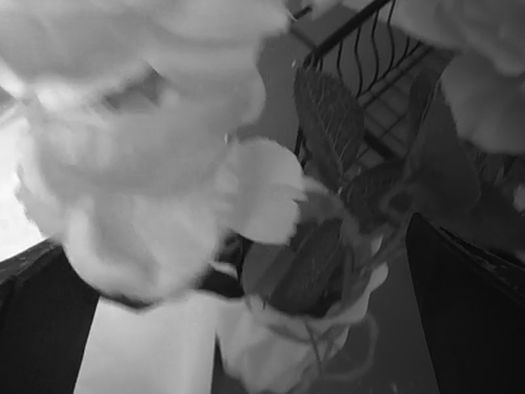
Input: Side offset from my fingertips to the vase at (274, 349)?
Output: Roughly 0.5cm to the right for the vase at (274, 349).
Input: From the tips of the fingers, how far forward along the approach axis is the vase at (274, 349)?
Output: It's 0.6cm.
